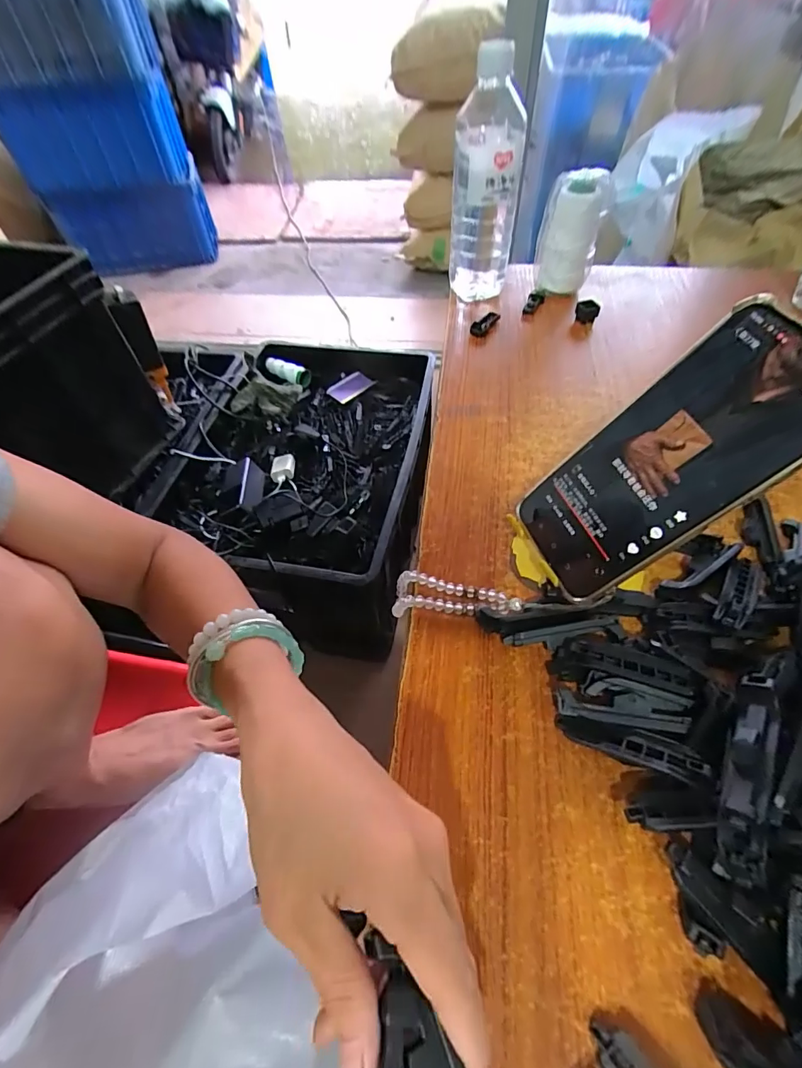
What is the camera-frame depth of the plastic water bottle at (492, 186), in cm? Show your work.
Opposite edges: (500, 39), (473, 302)
Physical span across the line of sight ≈ 28.6 cm
Apparent span = √((500 − 473)² + (302 − 39)²) = 264 px
Focal length ≈ 450 px
Depth = focal length × physical span ÷ apparent span = 450 × 28.6 ÷ 264 = 48.8 cm
